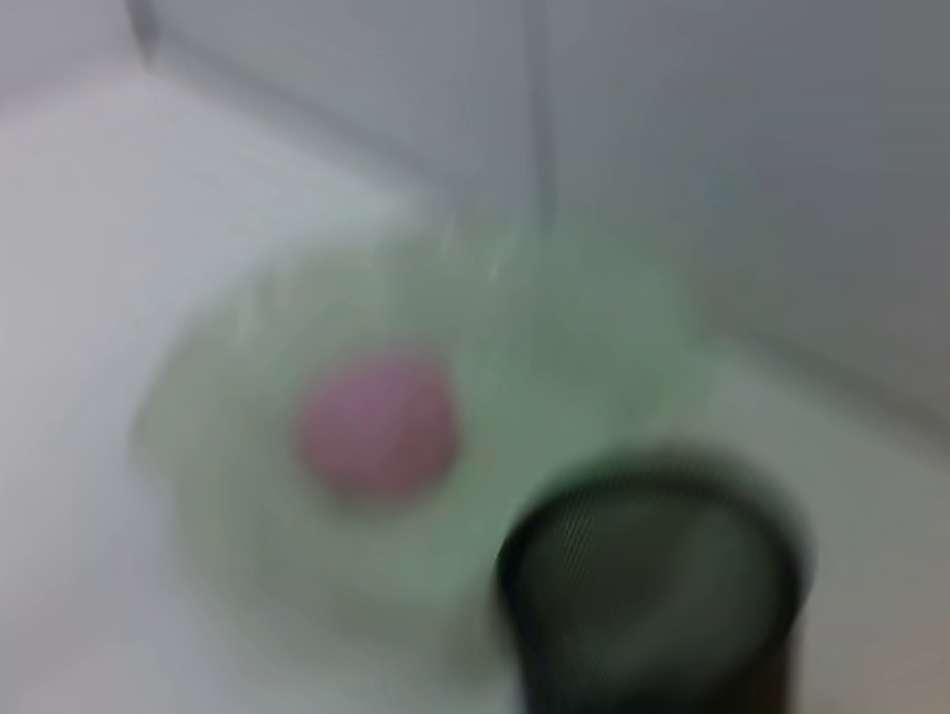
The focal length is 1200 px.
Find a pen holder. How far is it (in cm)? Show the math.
Pixel: (660, 703)
Edge pixels: (521, 681), (791, 681)
Size in the image = 791 − 521 = 270 px
Real size ≈ 7.0 cm
Distance = focal length × real size ÷ size in the image = 1200 × 7.0 ÷ 270 = 31.1 cm
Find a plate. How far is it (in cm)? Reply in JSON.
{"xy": [587, 323], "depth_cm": 51.7}
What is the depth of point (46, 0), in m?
0.77
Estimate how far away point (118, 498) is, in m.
0.49
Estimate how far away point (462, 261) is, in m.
0.53
